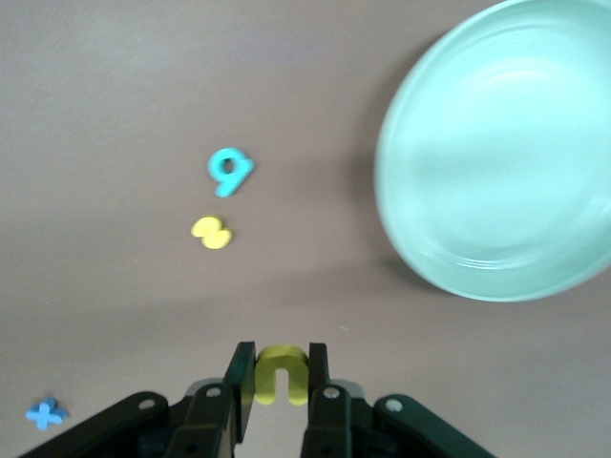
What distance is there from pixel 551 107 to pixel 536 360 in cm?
21.0

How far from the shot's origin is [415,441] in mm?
95

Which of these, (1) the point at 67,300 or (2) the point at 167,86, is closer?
(2) the point at 167,86

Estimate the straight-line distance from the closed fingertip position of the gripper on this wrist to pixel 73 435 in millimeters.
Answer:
84

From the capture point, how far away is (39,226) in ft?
0.885

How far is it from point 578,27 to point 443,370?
26.7cm

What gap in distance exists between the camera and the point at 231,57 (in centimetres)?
23.6

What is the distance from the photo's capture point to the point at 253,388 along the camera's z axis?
152mm

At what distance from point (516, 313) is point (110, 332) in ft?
1.091

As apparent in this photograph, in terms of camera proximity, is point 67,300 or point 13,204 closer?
point 13,204

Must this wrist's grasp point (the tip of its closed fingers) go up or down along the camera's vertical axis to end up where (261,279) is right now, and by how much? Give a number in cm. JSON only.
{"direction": "up", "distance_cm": 2.2}

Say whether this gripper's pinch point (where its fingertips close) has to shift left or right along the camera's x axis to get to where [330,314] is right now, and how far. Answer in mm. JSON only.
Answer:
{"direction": "right", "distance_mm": 30}

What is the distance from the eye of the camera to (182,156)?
0.256m

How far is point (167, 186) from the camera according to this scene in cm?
26.2

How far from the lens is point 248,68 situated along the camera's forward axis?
0.783ft

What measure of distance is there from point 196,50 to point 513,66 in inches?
8.02

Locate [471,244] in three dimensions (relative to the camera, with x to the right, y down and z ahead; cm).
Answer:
(12.1, 1.0, 27.3)

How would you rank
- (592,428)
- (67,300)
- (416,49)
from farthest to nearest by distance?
(592,428)
(67,300)
(416,49)

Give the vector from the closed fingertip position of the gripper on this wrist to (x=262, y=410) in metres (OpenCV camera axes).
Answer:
(-0.030, 0.101, 0.165)

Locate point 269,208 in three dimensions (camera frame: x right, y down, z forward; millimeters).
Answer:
(-27, -16, 269)

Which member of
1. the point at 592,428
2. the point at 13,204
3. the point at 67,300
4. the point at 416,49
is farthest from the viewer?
the point at 592,428

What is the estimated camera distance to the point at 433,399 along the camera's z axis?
32.8 centimetres

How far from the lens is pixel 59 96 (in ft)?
0.792

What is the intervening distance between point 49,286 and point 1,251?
0.041 meters

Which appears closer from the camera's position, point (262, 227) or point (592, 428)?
point (262, 227)

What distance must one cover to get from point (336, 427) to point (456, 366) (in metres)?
0.262

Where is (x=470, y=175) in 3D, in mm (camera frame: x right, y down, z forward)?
(114, -39, 257)
